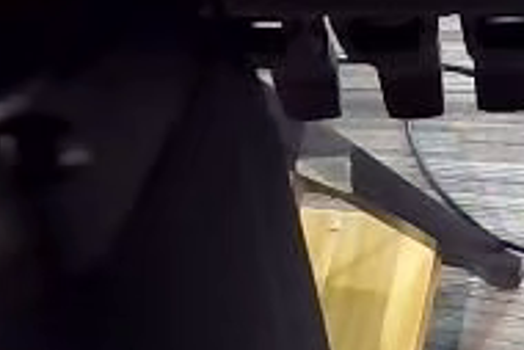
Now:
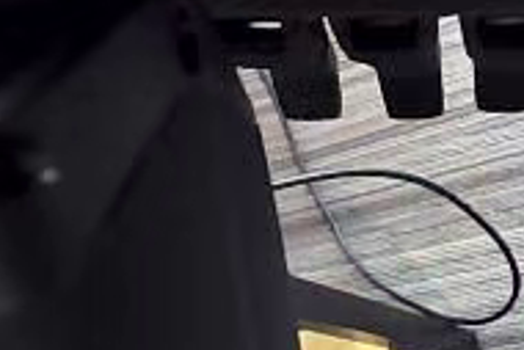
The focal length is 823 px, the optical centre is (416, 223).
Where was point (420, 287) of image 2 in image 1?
[478, 201]
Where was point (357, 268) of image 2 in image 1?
[418, 164]
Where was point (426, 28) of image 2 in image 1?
on the gripper
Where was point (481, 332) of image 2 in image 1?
out of view
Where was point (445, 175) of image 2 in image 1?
out of view
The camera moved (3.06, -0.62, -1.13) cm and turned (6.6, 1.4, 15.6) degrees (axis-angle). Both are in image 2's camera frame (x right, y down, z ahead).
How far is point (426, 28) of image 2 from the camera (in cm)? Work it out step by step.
In image 1: it moves with the camera, so can't triangulate
Depth by eye ≈ 9.6 cm
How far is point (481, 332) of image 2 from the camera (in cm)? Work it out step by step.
In image 1: out of view, so can't triangulate
Depth by eye ≈ 64.9 cm
